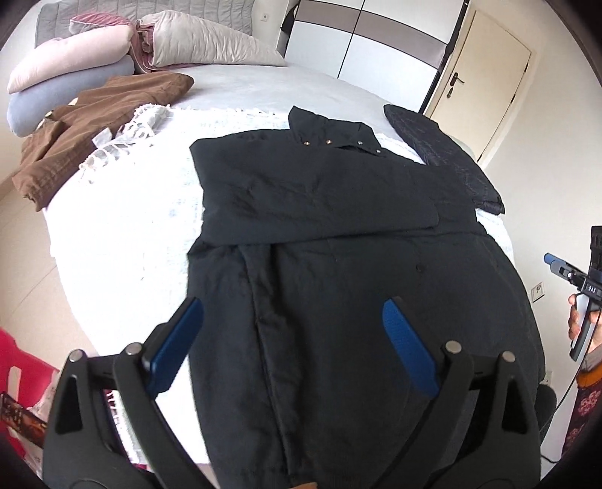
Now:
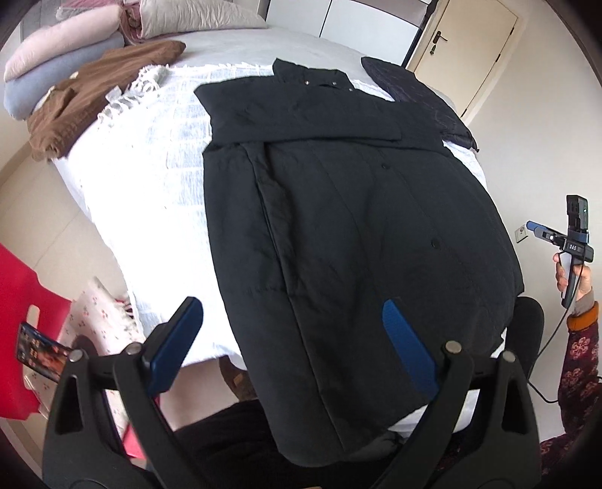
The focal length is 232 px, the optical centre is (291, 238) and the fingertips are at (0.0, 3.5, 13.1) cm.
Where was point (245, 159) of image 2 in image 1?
[243, 279]
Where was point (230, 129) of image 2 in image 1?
[225, 222]
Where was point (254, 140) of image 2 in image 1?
[257, 243]
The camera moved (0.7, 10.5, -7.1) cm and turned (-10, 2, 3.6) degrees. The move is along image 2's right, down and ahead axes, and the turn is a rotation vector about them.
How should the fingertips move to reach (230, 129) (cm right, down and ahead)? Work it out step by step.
In image 1: (225, 222)
Lens distortion: too large to triangulate
Depth: about 29.9 cm
Right of the camera: about -8.7 cm
Down from the camera: about -15.6 cm
From the fingertips = (right, down, depth) - fingertips = (-8.7, -15.6, 29.9) - (0.0, 3.5, 13.1) = (-8.7, -19.1, 16.8) cm
If I closed now, would that point be between the fingertips? no
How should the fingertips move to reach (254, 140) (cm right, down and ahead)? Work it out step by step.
In image 1: (257, 243)
Lens distortion: too large to triangulate
Depth: about 30.9 cm
Right of the camera: about -5.3 cm
Down from the camera: about -14.1 cm
From the fingertips = (right, down, depth) - fingertips = (-5.3, -14.1, 30.9) - (0.0, 3.5, 13.1) = (-5.3, -17.6, 17.8) cm
If I closed now, would that point be between the fingertips? no
